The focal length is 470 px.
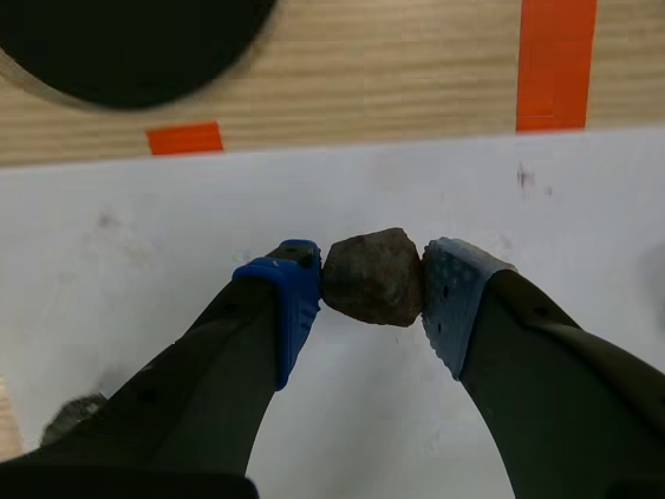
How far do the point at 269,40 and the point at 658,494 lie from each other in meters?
0.121

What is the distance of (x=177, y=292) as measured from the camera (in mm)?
139

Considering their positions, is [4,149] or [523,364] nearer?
[523,364]

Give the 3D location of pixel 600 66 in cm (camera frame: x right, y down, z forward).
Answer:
(7.3, -5.0, 12.7)

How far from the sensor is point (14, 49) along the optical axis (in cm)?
11.7

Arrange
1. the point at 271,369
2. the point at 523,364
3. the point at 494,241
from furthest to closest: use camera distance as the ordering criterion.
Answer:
the point at 494,241 > the point at 271,369 > the point at 523,364

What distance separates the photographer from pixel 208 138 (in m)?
0.128

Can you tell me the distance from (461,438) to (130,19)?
0.159 metres

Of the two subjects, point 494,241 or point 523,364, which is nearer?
point 523,364

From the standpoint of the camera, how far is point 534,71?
0.414ft

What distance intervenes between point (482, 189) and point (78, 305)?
4.90 inches

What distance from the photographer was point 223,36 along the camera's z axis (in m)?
0.118

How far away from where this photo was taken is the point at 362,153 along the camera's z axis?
13.0cm

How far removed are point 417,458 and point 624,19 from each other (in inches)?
5.72

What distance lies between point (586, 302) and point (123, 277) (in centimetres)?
14.2

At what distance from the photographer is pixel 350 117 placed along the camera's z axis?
12.8cm

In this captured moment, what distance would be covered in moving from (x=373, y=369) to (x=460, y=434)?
0.129 ft

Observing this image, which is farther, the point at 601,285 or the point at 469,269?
the point at 601,285

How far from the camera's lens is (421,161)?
131 mm

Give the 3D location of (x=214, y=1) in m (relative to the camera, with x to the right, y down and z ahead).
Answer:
(-0.029, -0.061, 0.115)

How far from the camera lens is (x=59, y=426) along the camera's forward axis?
0.434 feet

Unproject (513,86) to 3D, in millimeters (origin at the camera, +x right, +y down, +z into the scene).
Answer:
(49, -44, 127)

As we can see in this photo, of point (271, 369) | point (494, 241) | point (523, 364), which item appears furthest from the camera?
point (494, 241)
